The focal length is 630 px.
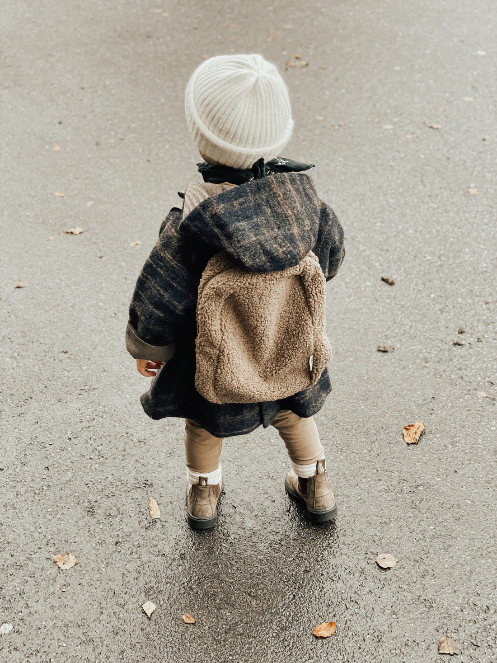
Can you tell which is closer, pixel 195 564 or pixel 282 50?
pixel 195 564

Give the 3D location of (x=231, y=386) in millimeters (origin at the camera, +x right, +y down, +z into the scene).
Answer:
(-51, 165, 1892)

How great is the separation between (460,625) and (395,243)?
8.23ft

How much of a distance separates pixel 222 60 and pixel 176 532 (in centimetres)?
177

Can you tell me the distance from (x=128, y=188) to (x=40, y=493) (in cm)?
258

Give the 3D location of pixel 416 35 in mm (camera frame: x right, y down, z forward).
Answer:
(1765, -3103, 6570)

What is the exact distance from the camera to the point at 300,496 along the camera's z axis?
8.64ft

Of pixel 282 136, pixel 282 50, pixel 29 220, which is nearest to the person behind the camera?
pixel 282 136

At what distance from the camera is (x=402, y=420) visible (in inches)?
118

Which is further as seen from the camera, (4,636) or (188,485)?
(188,485)

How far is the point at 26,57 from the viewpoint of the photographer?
614 centimetres

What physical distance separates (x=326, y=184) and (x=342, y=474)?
101 inches

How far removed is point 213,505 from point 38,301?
5.77ft

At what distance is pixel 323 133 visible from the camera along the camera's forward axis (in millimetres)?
5176

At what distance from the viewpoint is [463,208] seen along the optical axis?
440 centimetres

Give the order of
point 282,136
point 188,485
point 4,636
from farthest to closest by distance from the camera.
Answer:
point 188,485
point 4,636
point 282,136

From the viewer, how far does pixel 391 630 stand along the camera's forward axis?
7.22 feet

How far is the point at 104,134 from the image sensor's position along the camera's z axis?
5117 millimetres

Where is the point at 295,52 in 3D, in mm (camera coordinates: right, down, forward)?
(470, -2803, 6301)

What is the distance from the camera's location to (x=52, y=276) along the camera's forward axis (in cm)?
379

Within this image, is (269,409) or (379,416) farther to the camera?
(379,416)

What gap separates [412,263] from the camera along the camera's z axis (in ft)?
12.9

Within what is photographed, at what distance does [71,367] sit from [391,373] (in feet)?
5.41
